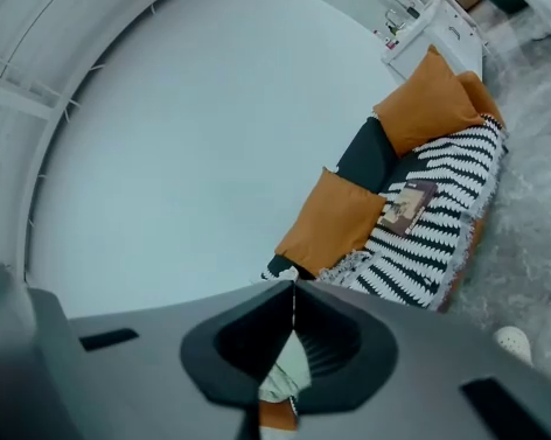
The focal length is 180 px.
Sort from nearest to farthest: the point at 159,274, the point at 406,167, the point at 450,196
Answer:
1. the point at 450,196
2. the point at 406,167
3. the point at 159,274

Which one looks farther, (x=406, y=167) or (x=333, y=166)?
(x=333, y=166)

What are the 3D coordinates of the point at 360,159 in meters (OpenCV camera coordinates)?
(0.444, -0.312, 0.815)

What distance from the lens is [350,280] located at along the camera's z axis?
2.032 feet

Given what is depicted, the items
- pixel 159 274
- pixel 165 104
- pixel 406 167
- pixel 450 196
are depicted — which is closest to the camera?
pixel 450 196

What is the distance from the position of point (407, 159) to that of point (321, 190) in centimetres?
46.6

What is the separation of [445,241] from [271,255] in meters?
0.781

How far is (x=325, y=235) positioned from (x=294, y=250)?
156 mm

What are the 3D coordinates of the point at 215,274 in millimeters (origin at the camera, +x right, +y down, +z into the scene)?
(-337, 311, 976)

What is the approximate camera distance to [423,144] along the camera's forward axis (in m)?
0.586

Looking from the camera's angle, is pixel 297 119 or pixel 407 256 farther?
pixel 297 119

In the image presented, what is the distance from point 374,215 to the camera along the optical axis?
0.700m

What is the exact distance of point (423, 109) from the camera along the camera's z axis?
44.7cm

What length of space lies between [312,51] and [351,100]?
15.82 inches

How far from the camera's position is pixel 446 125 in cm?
41.3

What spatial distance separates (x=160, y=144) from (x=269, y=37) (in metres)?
0.904

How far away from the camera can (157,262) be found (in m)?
0.955

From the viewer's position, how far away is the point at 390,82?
0.786 meters

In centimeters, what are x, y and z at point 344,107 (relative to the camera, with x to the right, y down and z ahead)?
(39.1, -63.5, 82.2)

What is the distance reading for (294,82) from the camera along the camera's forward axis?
0.787m

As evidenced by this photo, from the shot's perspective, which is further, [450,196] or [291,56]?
[291,56]

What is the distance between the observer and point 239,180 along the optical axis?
883 mm

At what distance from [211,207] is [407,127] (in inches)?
40.14
